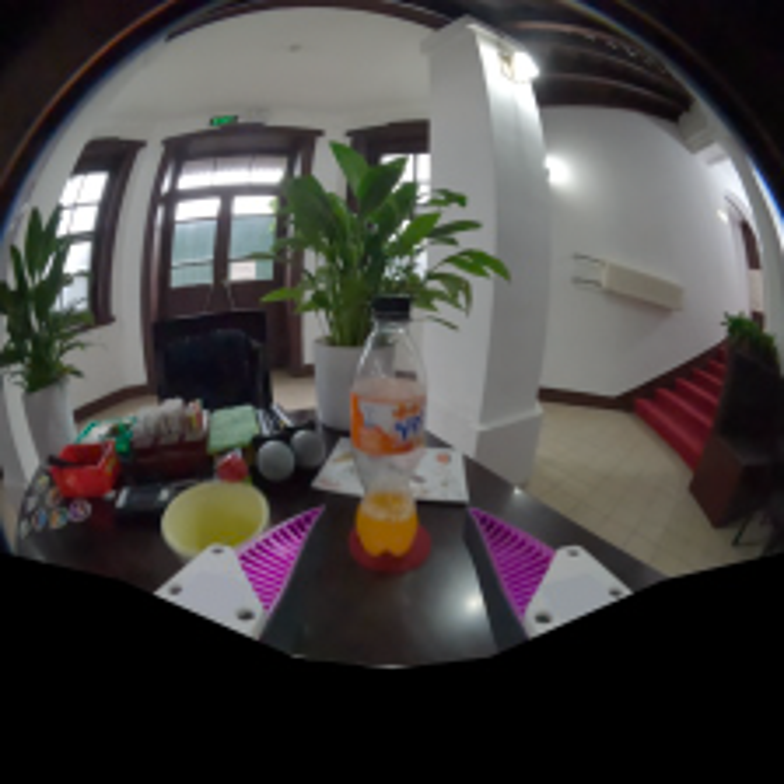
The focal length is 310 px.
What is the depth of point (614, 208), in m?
2.092
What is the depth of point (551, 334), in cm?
283.5
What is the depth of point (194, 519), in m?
0.206
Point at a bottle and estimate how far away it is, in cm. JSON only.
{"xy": [386, 393], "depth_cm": 20.2}
